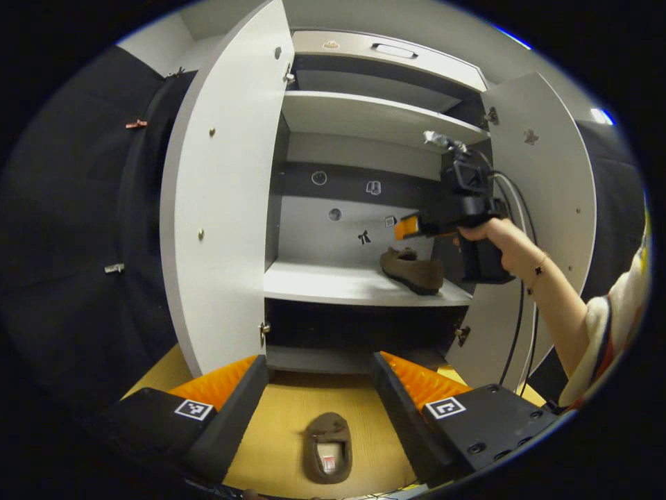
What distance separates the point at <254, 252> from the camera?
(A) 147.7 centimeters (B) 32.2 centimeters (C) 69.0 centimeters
B
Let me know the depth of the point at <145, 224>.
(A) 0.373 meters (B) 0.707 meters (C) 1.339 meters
B
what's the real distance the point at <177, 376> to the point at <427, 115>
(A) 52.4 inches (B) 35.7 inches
B
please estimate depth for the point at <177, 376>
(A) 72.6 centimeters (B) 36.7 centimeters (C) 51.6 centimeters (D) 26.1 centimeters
B
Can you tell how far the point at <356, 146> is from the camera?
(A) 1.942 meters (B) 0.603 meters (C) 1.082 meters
B
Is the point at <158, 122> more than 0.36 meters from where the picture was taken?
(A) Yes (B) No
A
